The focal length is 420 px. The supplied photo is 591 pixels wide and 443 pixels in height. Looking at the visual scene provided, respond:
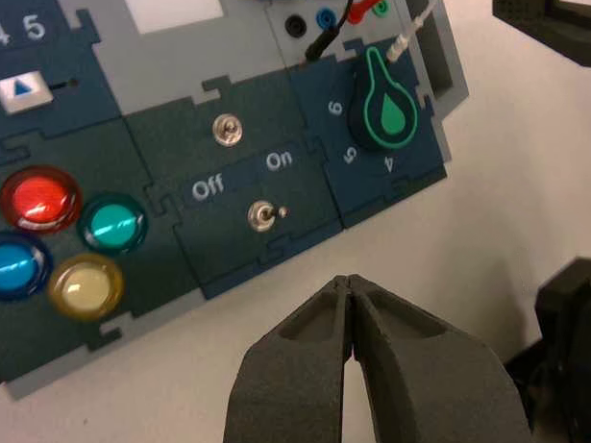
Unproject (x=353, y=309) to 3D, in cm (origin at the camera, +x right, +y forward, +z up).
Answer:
(1.7, 12.4, -2.7)

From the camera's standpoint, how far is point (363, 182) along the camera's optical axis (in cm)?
27.9

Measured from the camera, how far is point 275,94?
0.827ft

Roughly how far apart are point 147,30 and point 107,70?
31 millimetres

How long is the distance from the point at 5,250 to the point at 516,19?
0.925 feet

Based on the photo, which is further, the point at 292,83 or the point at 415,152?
the point at 415,152

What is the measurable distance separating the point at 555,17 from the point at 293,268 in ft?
0.816

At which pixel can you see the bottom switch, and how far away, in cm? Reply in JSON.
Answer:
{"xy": [261, 215], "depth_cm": 24.9}

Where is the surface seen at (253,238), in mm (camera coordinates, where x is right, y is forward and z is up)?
(-25, 249, -10)

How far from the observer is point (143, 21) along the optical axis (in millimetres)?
221

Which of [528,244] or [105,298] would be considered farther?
[528,244]

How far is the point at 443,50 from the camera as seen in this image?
30.6cm

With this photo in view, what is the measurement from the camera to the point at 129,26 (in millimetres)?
219

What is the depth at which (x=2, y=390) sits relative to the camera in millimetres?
272

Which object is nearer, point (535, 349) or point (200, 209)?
point (200, 209)

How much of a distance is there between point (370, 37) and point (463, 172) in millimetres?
213

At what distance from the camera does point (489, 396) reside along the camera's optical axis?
0.069 m

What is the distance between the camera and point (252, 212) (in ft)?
0.811
